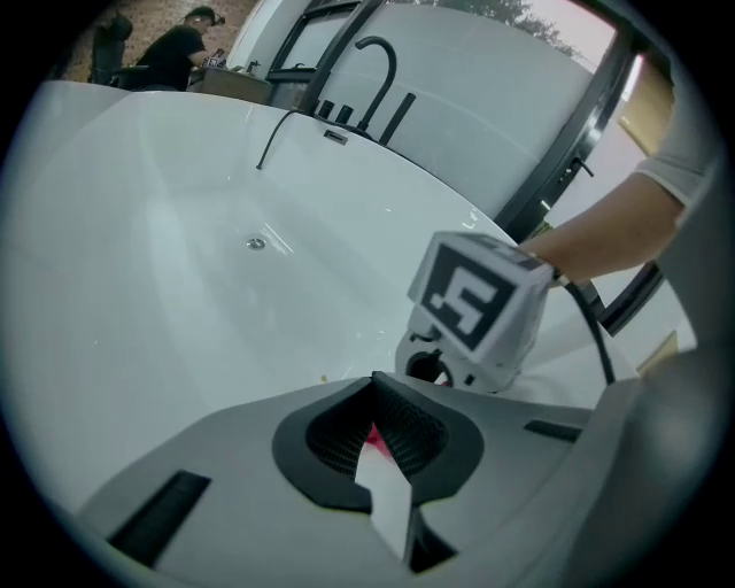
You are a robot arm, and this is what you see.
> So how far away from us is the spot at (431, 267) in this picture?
~0.108 m
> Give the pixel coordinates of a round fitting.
(255, 244)
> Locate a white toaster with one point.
This photo doesn't show any white toaster.
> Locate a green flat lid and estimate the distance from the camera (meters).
This image doesn't seem to have a green flat lid in it.
